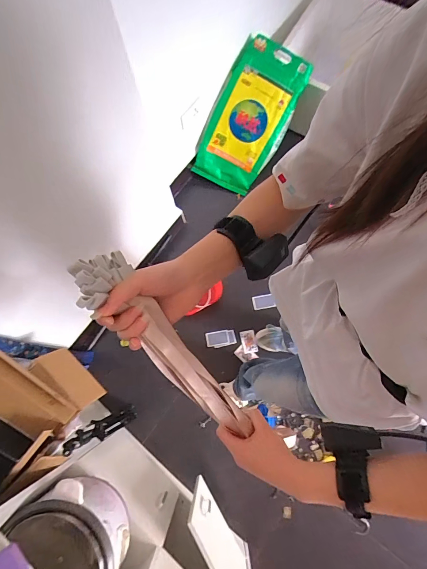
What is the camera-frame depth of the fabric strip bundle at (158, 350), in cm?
37.4
